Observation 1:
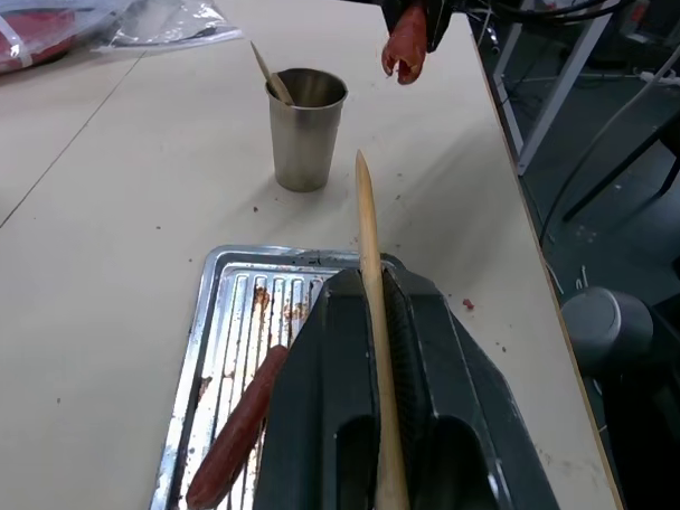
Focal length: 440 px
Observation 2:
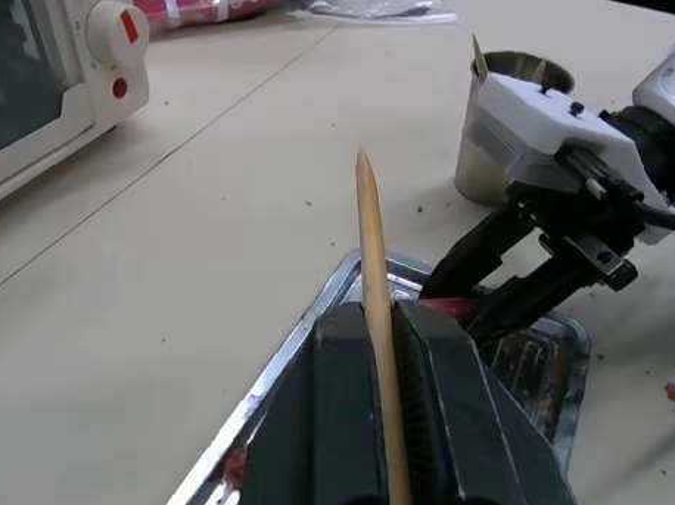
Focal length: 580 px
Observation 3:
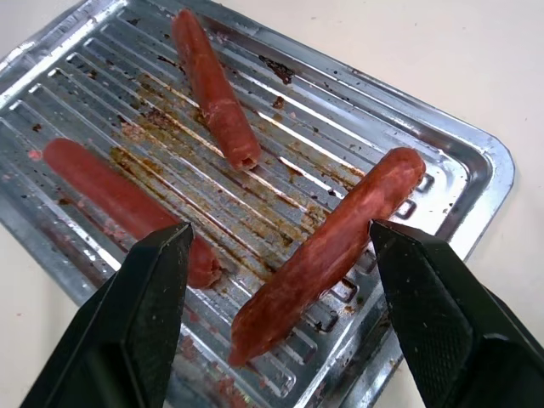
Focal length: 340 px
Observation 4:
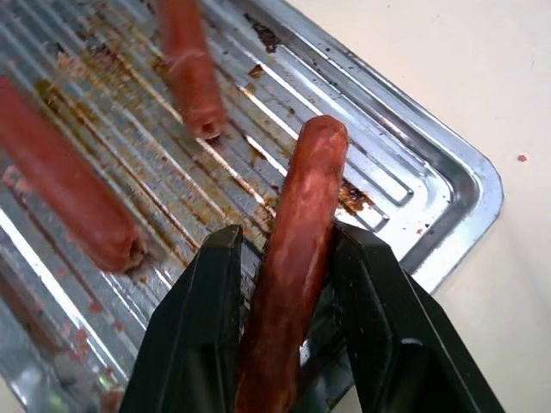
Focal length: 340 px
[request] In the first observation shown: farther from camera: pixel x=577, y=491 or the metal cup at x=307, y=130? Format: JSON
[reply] {"estimate": "metal cup at x=307, y=130"}
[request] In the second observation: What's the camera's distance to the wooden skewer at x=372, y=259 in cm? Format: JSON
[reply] {"estimate_cm": 11.4}
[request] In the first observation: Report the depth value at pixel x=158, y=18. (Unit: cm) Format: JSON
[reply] {"estimate_cm": 51.5}
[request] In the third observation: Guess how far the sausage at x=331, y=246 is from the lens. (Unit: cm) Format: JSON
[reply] {"estimate_cm": 12.0}
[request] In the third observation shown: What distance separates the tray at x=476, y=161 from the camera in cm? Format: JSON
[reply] {"estimate_cm": 13.2}
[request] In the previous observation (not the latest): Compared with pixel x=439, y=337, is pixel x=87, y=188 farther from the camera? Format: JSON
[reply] {"estimate": true}
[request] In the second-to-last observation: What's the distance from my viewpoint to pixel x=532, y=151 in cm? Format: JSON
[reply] {"estimate_cm": 13.0}
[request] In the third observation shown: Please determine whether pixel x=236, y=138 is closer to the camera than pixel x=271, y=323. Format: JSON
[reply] {"estimate": false}
